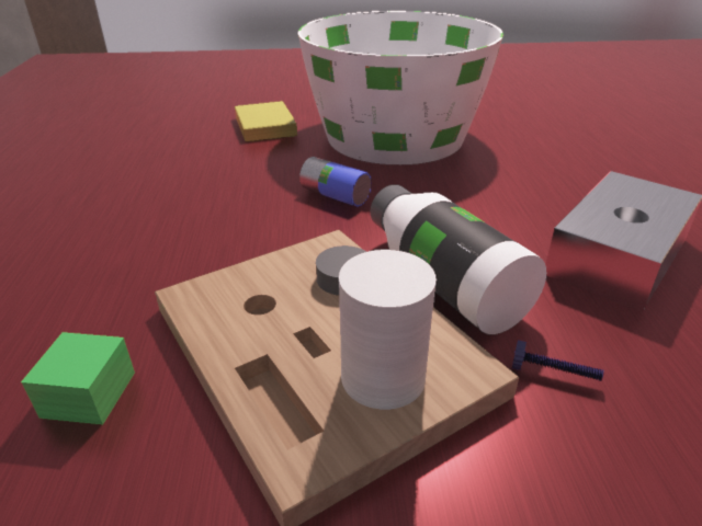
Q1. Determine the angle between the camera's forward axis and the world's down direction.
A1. 55 degrees.

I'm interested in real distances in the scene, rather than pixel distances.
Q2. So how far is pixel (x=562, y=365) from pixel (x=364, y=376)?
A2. 10.2 cm.

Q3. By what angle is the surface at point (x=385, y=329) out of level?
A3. 90 degrees.

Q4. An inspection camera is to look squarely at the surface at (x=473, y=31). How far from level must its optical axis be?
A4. 8 degrees.

